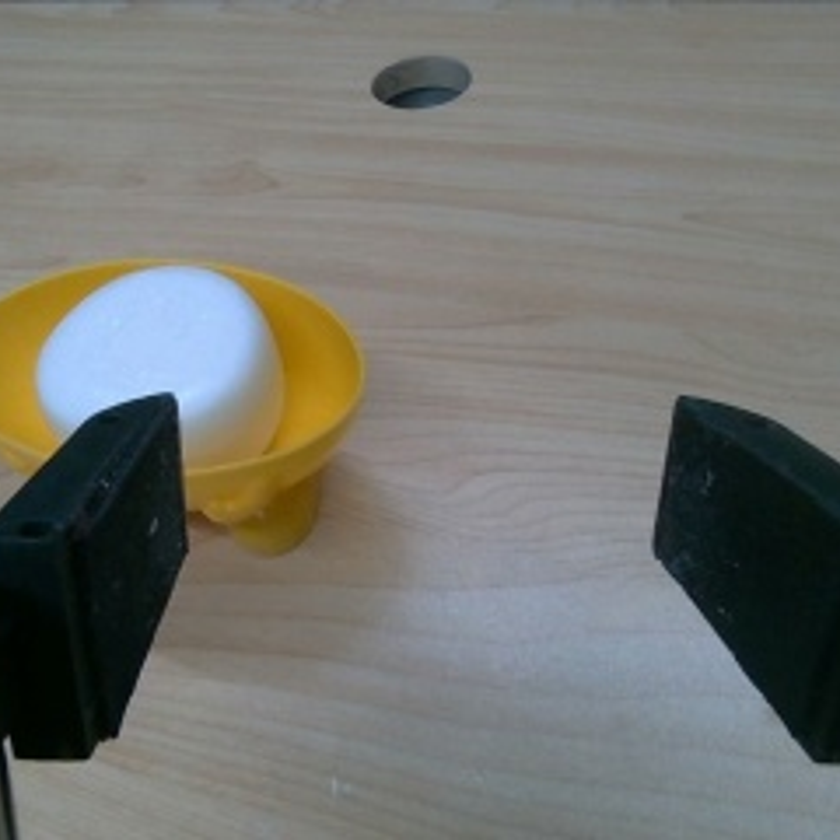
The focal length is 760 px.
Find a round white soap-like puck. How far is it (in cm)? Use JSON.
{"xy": [166, 330], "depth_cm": 20.6}
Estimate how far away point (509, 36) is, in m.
0.395
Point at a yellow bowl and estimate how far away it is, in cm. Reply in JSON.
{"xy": [253, 495], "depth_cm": 19.5}
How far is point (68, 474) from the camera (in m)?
0.079
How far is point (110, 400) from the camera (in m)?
0.192
